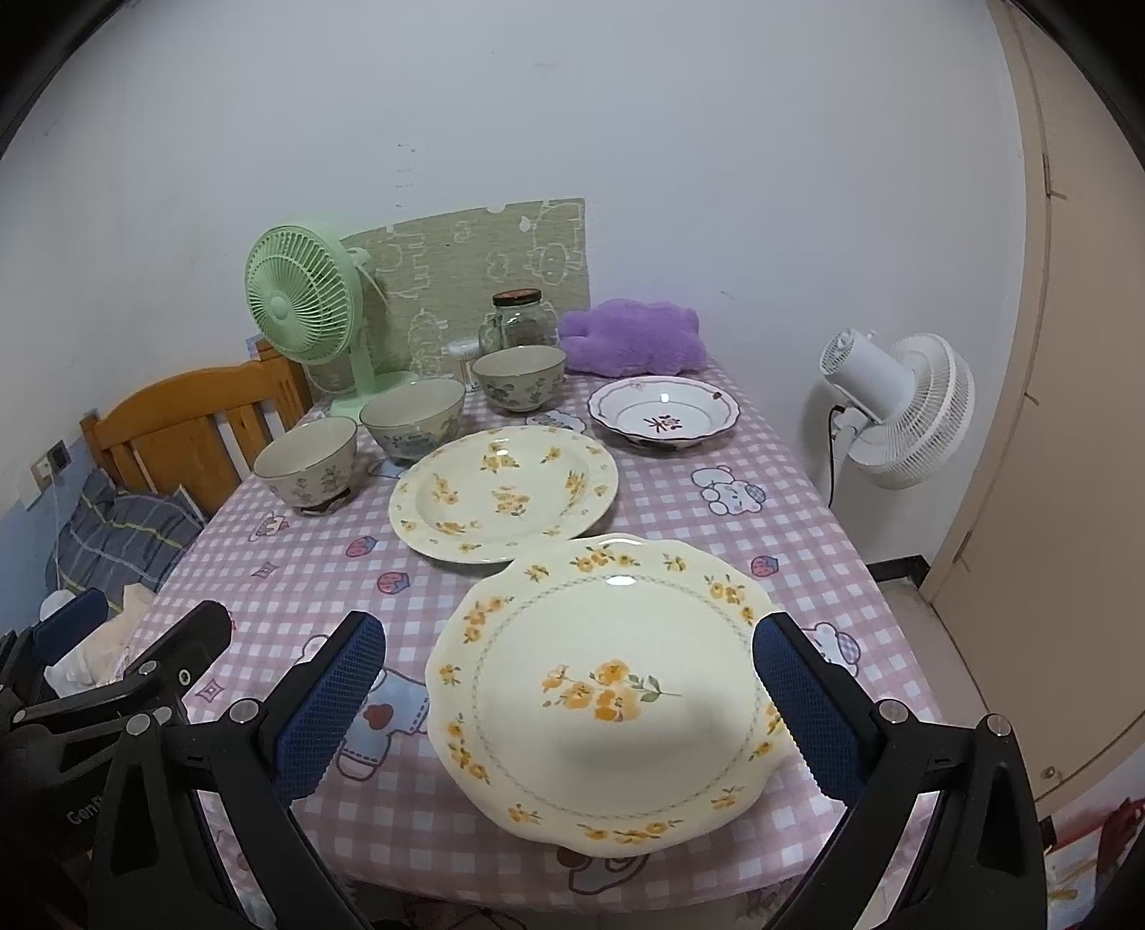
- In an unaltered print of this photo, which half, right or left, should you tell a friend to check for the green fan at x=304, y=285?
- Left
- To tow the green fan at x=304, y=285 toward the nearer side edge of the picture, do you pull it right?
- No
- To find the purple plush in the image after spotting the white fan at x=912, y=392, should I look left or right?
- Left
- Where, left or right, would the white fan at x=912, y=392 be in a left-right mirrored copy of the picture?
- Left
